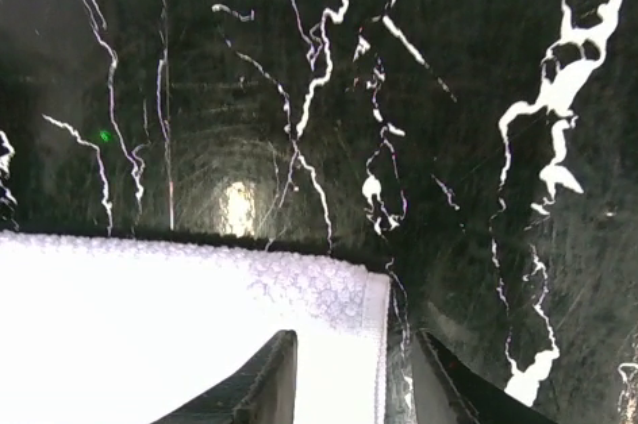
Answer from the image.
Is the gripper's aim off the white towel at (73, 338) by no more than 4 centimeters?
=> no
